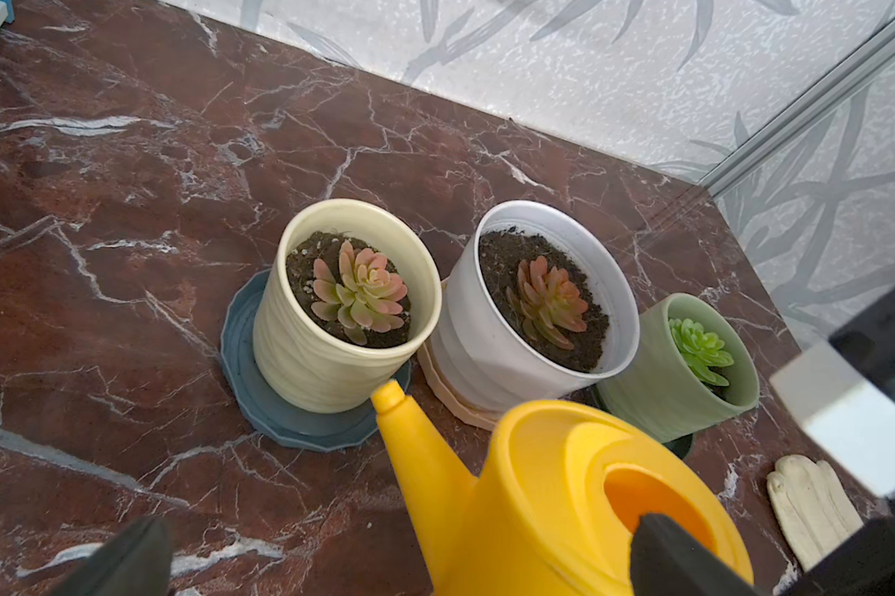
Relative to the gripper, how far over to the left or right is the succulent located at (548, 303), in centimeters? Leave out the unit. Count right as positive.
10.5
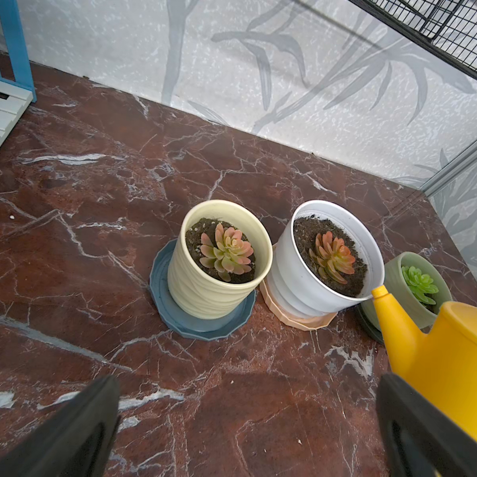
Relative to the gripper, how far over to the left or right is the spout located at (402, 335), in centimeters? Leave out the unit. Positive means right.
15.5
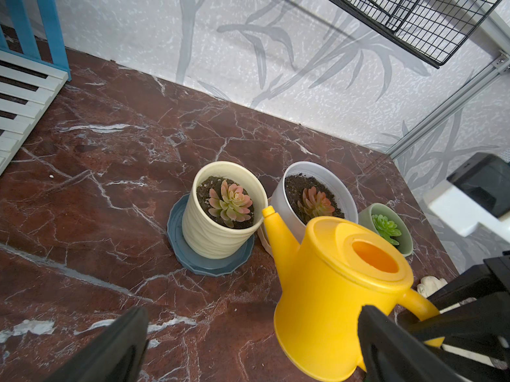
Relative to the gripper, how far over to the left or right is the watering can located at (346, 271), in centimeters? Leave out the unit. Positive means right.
7.4
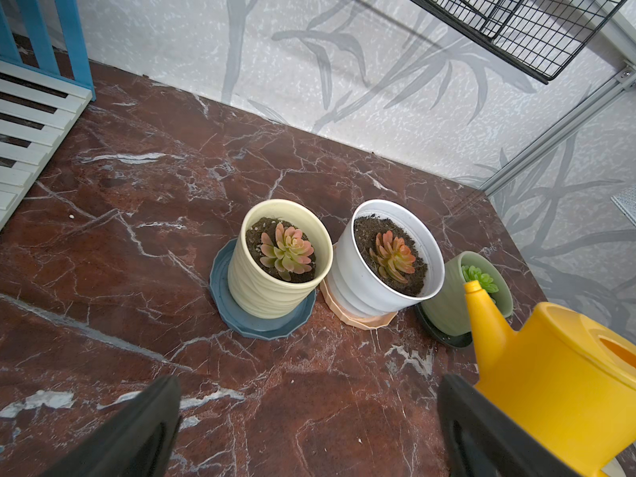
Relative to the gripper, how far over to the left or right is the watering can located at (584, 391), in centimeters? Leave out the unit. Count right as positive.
20.8
